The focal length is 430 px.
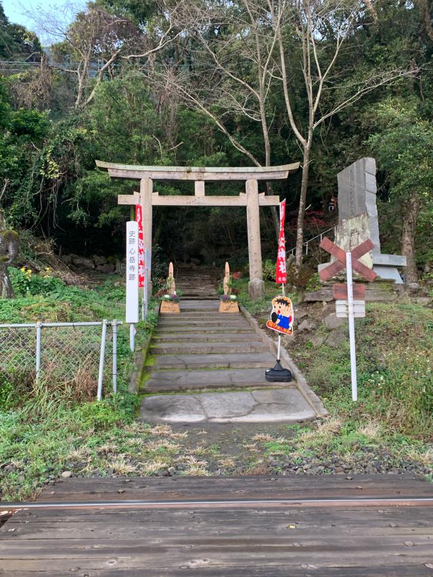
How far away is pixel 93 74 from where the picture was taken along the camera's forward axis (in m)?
21.0

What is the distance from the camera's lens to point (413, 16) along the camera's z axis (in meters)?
15.7

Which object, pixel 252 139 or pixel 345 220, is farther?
pixel 252 139

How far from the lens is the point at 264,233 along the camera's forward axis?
19500mm

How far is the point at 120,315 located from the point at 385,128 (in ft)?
34.8

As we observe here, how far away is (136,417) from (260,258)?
25.8 ft

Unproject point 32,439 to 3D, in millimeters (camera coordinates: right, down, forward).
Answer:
(-1857, 1526, 4383)

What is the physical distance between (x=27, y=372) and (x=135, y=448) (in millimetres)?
1892

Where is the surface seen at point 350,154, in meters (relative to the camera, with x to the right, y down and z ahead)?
(5.00, -4.99, 16.14)

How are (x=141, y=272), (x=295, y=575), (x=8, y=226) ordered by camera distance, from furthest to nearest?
(x=8, y=226), (x=141, y=272), (x=295, y=575)

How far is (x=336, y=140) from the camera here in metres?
17.0

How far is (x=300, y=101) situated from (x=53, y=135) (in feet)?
30.7

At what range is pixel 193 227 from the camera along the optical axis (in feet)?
66.8

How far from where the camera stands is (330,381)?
6.35 meters

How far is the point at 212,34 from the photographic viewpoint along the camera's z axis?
59.1 ft

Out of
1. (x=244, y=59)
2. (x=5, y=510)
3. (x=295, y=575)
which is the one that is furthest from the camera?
(x=244, y=59)

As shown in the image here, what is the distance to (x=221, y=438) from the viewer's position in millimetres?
4844

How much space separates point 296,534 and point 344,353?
4760 mm

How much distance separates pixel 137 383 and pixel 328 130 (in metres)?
14.2

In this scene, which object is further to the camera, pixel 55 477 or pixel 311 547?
pixel 55 477

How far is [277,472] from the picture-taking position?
12.7ft

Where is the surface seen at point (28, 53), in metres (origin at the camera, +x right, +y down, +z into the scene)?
(-9.12, -11.41, 21.06)

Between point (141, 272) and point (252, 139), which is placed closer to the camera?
point (141, 272)
